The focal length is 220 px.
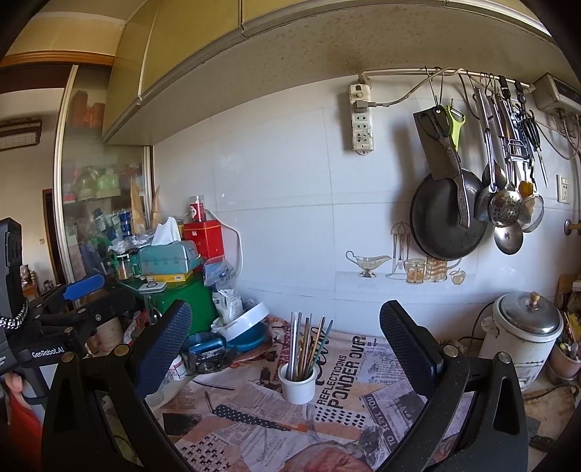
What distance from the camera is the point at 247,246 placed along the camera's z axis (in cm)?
78.9

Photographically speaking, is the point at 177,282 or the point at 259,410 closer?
the point at 259,410

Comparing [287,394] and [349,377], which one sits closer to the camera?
[287,394]

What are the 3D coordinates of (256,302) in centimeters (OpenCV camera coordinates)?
(-10.4, 23.7, 82.4)

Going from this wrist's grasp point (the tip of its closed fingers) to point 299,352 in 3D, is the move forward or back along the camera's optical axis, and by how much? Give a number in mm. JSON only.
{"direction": "forward", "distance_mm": 394}

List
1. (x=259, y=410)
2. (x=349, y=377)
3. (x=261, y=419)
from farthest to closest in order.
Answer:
(x=349, y=377)
(x=259, y=410)
(x=261, y=419)

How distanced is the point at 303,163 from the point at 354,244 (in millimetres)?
280

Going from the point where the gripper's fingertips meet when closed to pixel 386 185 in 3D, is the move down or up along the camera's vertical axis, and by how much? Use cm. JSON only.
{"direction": "up", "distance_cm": 18.1}

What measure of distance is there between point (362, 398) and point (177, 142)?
116.6 cm

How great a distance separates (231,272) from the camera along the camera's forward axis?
0.73 m

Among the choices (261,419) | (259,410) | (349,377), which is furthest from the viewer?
(349,377)

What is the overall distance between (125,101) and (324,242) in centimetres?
84.2

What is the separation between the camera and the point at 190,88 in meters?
0.49

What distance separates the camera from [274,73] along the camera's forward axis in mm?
495

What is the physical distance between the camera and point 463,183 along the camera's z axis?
14.29 inches

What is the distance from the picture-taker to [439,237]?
44.6 centimetres

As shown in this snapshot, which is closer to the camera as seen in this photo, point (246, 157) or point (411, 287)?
point (411, 287)

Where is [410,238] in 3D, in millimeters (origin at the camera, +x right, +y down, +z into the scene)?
(345, -3, 541)

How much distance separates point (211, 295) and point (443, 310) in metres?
0.76

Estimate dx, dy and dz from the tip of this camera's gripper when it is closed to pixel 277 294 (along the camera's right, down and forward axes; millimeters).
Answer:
(-22, 154, 644)

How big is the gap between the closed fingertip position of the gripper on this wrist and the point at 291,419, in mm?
478

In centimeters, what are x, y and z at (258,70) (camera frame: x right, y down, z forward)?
(-6.9, -44.9, 46.7)

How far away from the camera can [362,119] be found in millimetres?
499

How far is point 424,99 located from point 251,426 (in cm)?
94.1

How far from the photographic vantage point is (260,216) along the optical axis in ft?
2.44

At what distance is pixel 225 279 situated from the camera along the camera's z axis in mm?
676

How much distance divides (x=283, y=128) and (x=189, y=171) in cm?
45.4
